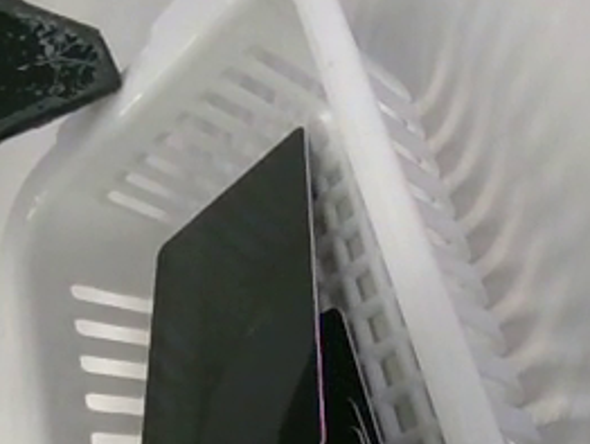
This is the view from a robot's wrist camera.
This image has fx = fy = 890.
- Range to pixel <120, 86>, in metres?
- Somewhere near 0.19 metres.
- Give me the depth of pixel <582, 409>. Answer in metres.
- Pixel <582, 409> sits about 0.14 metres away.
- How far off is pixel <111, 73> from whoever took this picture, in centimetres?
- I'd say 19 centimetres.
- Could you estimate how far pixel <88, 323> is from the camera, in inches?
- The depth is 8 inches.
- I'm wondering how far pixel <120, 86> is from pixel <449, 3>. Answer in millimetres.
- Just about 69 millimetres.
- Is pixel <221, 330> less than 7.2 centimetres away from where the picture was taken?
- no
